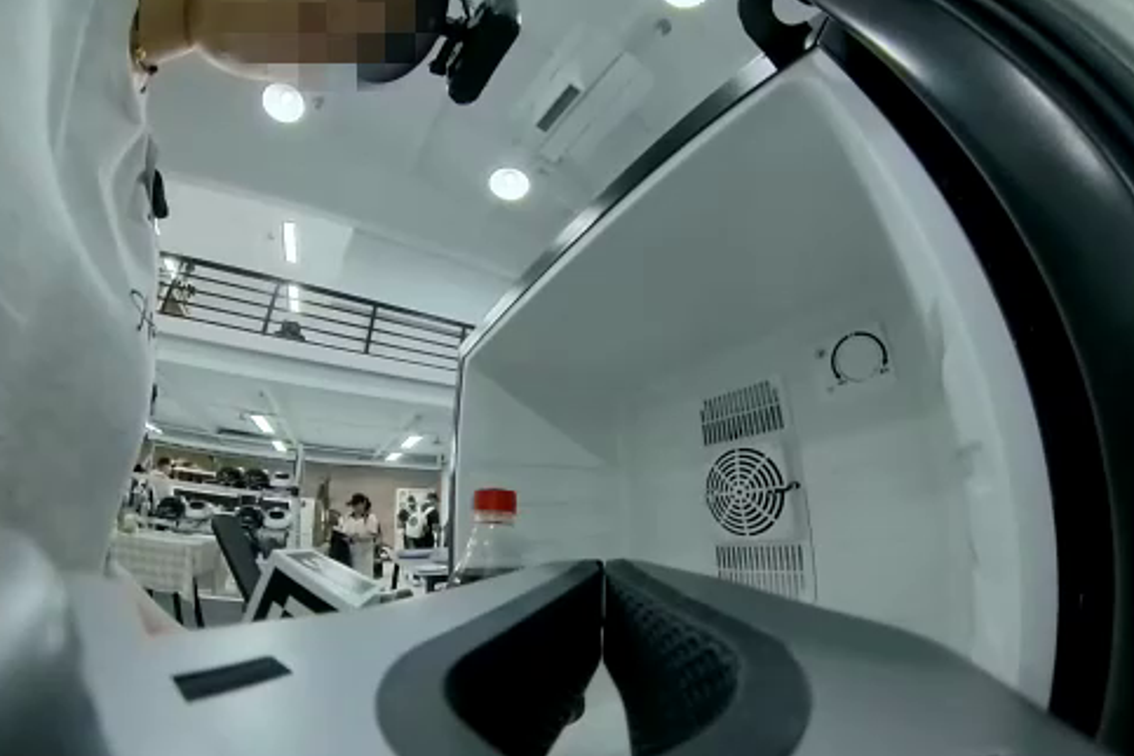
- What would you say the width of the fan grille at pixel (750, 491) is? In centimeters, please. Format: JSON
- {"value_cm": 8.2}
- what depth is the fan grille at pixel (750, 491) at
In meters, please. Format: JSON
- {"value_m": 0.308}
